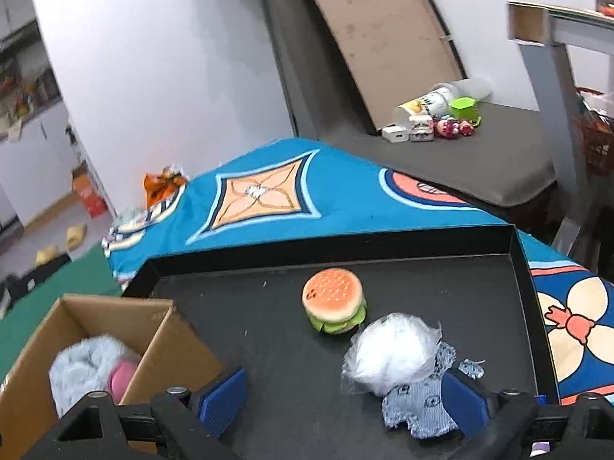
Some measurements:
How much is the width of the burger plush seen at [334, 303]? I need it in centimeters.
around 4.9 centimeters
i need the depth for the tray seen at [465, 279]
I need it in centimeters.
around 31.3 centimeters
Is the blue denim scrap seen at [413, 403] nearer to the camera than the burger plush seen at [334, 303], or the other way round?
the blue denim scrap
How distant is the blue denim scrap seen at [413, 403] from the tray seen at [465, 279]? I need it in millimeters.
around 134 millimeters
